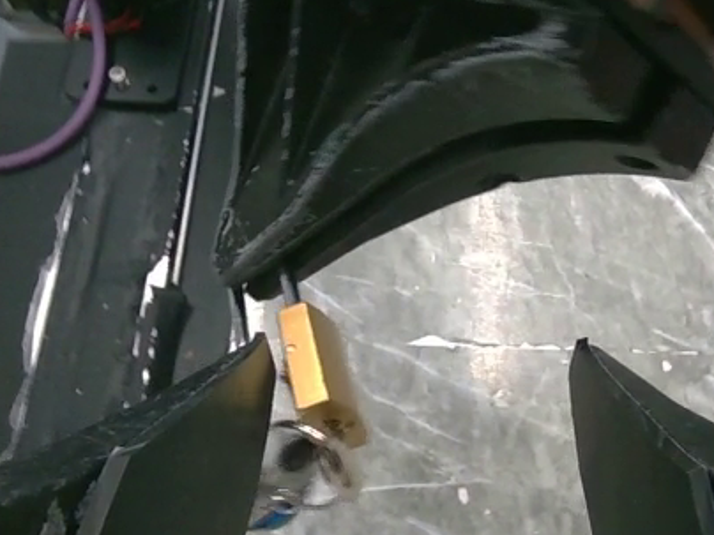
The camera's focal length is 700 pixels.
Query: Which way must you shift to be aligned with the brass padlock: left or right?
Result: left
